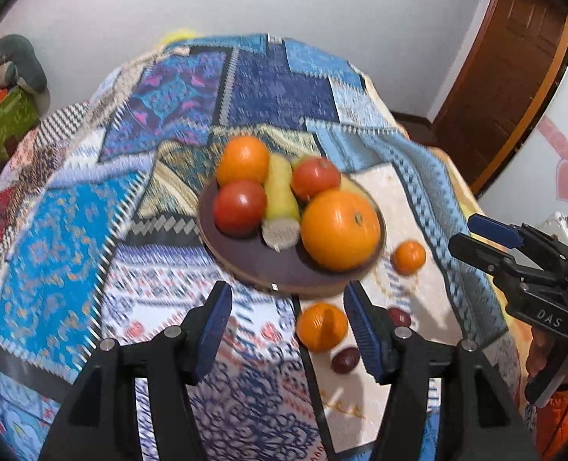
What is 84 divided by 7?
84 divided by 7 is 12.

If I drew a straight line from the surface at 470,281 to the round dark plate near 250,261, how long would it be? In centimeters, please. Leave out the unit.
25.5

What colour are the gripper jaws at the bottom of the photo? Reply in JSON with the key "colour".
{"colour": "black"}

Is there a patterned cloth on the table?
Yes, a patchwork-style cloth covers the table.

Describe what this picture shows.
Black gripper jaws reach over a table with a patterned cloth, where some fruit sits on a round plate and more lies loose nearby, with a second gripper at the right.

